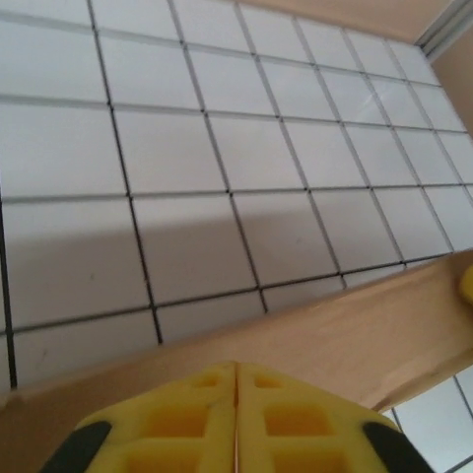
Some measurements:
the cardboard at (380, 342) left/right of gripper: right
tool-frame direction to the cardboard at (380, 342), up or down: down
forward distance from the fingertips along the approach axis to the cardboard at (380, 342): 0.07 meters
